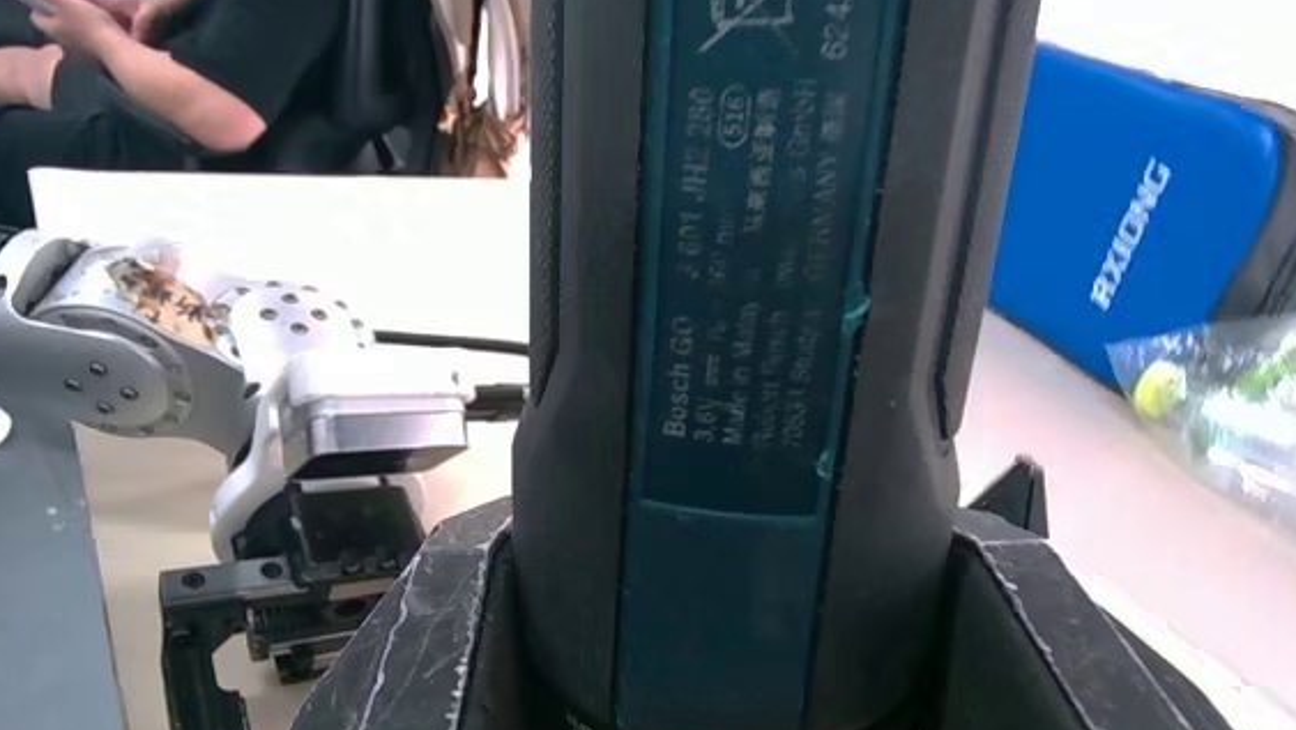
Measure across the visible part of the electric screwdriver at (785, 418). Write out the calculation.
Actual span ≈ 3.2 cm
Endpoints: (527, 410), (958, 425)
Span in the image = √((958 − 527)² + (425 − 410)²) = 431 px
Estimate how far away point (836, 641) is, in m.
0.069
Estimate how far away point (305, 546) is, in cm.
24.4
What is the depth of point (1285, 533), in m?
0.496
